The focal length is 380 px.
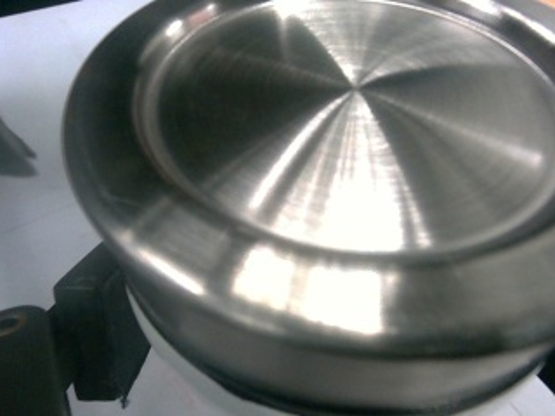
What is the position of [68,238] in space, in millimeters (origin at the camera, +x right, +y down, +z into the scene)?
(-115, 17, 208)

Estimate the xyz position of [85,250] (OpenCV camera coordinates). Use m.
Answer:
(-0.103, 0.023, 0.203)

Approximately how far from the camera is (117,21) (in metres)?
0.343

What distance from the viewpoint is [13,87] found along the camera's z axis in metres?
0.289

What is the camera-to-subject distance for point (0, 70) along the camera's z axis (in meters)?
0.301

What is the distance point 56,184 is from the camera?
23.1 centimetres

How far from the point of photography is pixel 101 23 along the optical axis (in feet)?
1.119

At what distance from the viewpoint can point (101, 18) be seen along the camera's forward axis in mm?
346

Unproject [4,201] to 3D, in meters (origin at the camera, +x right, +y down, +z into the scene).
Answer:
(-0.161, -0.004, 0.225)

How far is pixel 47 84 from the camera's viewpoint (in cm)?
29.1

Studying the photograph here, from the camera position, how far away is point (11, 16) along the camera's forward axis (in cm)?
34.7

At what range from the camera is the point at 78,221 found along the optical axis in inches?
8.45
